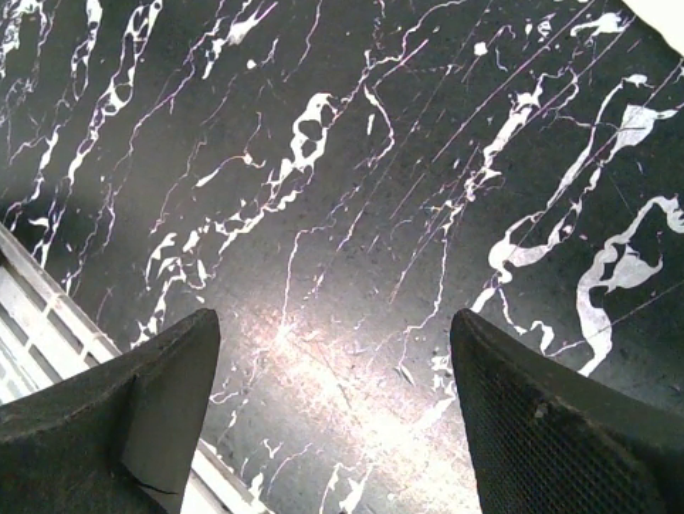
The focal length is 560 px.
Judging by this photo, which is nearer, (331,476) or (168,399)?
(168,399)

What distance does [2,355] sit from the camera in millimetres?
399

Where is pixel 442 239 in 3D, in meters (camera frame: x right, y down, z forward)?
(0.048, -0.009, 0.266)

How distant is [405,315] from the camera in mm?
271

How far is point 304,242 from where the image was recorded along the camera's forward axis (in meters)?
0.300

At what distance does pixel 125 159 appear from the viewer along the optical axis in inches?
14.48

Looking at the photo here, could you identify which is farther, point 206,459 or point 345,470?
point 206,459

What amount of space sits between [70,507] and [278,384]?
9.17 inches

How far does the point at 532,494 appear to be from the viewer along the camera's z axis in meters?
0.087

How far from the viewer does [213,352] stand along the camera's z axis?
0.467 feet

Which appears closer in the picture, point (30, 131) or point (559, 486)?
point (559, 486)

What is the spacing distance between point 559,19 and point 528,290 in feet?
0.410

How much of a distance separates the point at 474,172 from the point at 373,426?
0.432 ft

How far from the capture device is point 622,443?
6.1cm

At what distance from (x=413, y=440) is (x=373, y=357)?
0.142 ft

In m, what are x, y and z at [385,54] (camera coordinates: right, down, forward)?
(0.023, -0.106, 0.289)

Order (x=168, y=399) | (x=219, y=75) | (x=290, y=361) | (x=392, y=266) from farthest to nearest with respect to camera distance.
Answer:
(x=219, y=75), (x=290, y=361), (x=392, y=266), (x=168, y=399)

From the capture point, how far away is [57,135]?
1.319ft

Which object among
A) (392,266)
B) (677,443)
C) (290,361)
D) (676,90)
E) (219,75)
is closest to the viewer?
(677,443)

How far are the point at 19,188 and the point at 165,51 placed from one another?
0.162 meters

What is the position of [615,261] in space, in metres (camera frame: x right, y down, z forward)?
(0.114, 0.002, 0.232)

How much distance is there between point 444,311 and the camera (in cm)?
26.2

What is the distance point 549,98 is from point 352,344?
14.9cm
